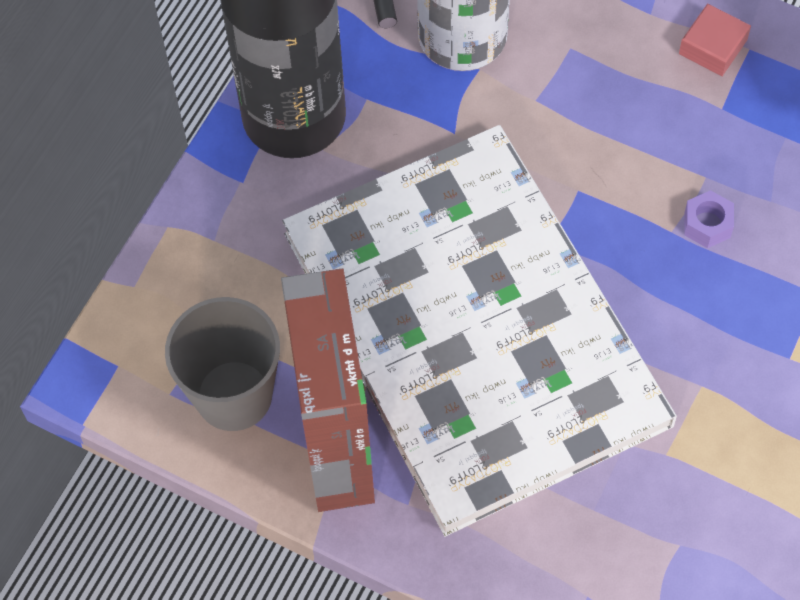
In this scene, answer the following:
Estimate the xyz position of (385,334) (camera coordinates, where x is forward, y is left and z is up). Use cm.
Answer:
(125.7, 1.0, -2.3)

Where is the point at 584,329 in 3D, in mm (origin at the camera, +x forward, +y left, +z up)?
(1256, -124, -20)

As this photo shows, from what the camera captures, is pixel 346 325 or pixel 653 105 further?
pixel 653 105

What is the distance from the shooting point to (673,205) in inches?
51.93

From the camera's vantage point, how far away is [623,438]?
4.007ft

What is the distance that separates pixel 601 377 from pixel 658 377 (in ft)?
0.15

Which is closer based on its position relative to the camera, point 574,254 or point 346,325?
point 346,325

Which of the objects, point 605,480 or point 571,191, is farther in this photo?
point 571,191

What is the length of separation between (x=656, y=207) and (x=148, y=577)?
1.07 meters

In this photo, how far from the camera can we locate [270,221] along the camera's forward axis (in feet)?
4.33

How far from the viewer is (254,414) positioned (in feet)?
4.03

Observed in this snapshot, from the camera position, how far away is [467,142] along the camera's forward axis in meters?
1.32

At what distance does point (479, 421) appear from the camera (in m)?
1.23

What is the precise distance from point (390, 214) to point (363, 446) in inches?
8.74

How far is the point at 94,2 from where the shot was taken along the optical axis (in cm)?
176.5

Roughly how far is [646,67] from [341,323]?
39.4 cm

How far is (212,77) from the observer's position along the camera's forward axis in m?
2.50
